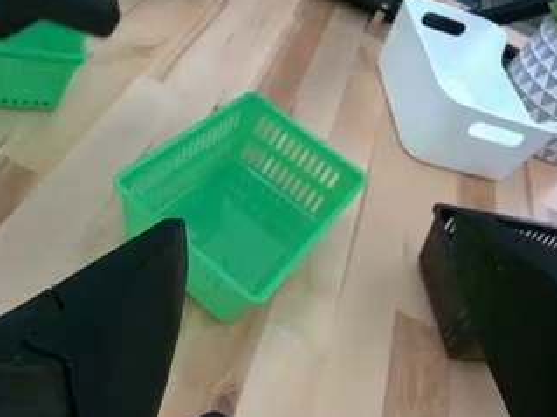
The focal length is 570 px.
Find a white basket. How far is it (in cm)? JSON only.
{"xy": [468, 131], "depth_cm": 52.3}
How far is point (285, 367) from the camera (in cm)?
35.0
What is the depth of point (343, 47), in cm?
66.5
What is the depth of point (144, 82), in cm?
49.3
